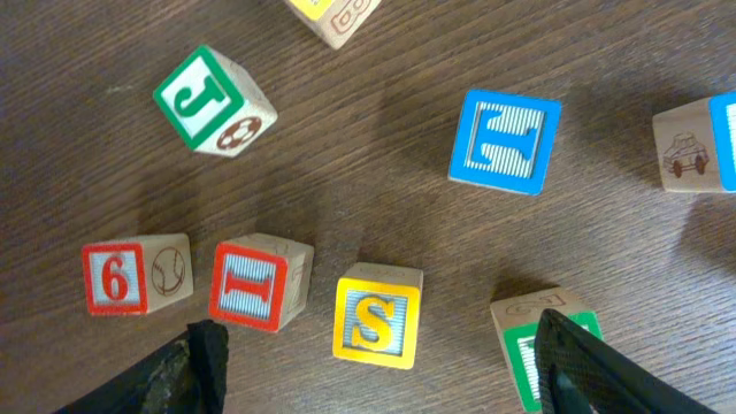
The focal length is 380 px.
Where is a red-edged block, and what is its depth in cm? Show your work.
Pixel: (110, 260)
Opposite edges: (111, 244), (118, 314)
Apparent size = √((118 − 111)² + (314 − 244)²) = 70 px
Physical size ≈ 3.0 cm
Depth = focal length × physical size ÷ apparent size = 380 × 3.0 ÷ 70 = 16.3 cm
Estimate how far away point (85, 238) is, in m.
0.20
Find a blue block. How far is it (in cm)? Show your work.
Pixel: (507, 130)
Opposite edges: (458, 131), (551, 150)
Apparent size = √((551 − 458)² + (150 − 131)²) = 95 px
Physical size ≈ 3.0 cm
Depth = focal length × physical size ÷ apparent size = 380 × 3.0 ÷ 95 = 12.0 cm
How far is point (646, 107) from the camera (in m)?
0.14
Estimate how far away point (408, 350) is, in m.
0.13
